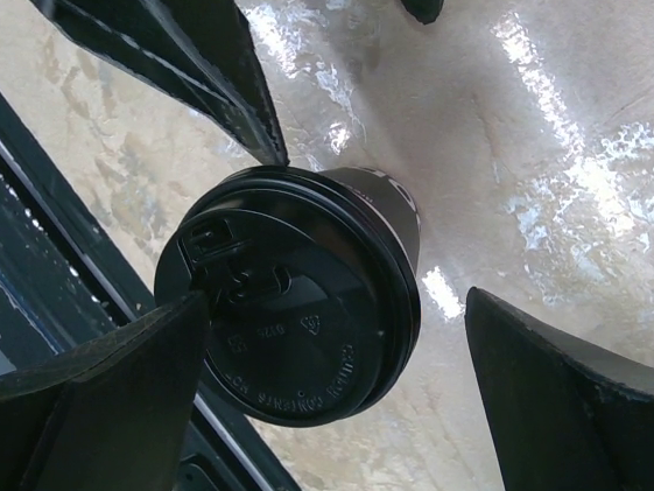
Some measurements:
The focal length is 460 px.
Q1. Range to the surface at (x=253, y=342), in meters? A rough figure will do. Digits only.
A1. 0.15

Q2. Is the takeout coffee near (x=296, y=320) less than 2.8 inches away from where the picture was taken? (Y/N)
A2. N

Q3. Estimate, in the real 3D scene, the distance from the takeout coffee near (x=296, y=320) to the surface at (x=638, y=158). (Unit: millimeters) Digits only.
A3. 175

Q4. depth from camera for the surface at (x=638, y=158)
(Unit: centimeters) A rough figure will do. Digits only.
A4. 20

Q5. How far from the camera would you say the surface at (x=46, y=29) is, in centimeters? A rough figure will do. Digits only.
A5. 27

